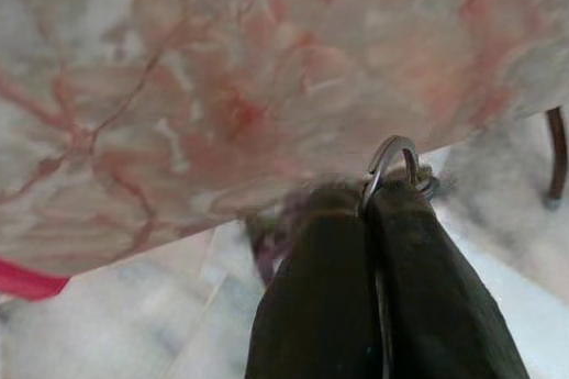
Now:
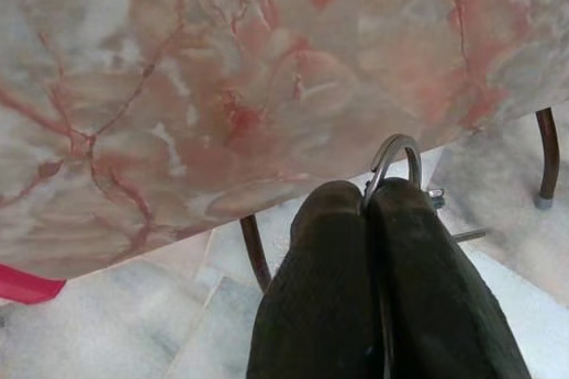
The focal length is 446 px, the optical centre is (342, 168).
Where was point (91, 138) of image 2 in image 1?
[93, 134]
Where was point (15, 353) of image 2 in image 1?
[19, 349]
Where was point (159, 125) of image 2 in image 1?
[163, 121]
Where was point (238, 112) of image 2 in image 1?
[243, 108]
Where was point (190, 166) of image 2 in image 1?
[194, 163]
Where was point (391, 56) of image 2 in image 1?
[400, 52]
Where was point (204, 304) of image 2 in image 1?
[208, 303]
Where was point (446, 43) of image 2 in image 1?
[456, 39]
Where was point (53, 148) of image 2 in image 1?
[53, 144]
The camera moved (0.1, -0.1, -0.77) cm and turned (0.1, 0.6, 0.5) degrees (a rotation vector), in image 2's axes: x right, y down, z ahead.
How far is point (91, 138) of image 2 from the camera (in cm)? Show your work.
Match in image 1: (93, 134)
Lens distortion: small
With the camera's turn undone = (93, 134) rotated by (-0.1, -0.6, -0.5) degrees = (87, 137)
Disparity in x = 87 - 91 = -4 px, too small to triangulate
Estimated depth ≈ 31.9 cm
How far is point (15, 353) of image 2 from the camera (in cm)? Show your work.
Match in image 1: (19, 349)
Lens distortion: small
With the camera's turn undone = (19, 349) rotated by (-0.1, -0.6, -0.5) degrees = (13, 354)
Disparity in x = 13 - 15 = -2 px, too small to triangulate
Estimated depth ≈ 70.7 cm
